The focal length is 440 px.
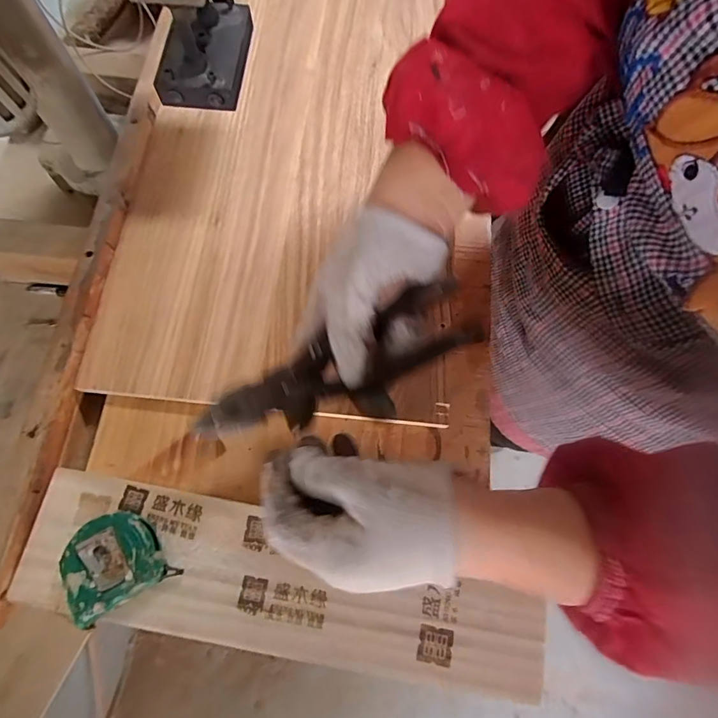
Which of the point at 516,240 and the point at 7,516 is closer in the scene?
the point at 7,516

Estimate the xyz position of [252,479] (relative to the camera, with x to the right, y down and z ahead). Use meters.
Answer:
(-0.083, 0.094, 0.340)

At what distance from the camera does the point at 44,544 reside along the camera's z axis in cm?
30.7

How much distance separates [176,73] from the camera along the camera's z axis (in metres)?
0.345

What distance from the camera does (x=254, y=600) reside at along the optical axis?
30.1 centimetres

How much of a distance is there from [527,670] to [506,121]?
34.9 centimetres

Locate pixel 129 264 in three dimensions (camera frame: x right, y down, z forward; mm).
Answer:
(-203, -83, 385)

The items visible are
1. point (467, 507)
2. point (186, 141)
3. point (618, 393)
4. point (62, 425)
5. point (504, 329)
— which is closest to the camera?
point (467, 507)

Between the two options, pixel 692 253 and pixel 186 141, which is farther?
pixel 186 141

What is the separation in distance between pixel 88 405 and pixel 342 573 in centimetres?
28.4

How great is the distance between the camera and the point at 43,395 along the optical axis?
1.087 feet

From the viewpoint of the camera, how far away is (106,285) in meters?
0.377

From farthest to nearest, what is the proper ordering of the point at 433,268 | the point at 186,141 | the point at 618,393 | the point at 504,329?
the point at 504,329, the point at 186,141, the point at 618,393, the point at 433,268

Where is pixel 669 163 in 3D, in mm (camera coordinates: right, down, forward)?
(157, -99, 221)

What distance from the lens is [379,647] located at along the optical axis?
0.965ft

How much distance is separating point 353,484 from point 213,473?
168mm

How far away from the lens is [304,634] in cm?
29.6

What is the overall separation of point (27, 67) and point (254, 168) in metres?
0.190

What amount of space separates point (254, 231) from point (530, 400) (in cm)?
38.3

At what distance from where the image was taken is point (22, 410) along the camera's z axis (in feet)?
1.497

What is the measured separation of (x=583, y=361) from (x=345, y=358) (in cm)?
24.5

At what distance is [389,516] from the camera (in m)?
0.211

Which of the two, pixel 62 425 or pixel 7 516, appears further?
pixel 62 425
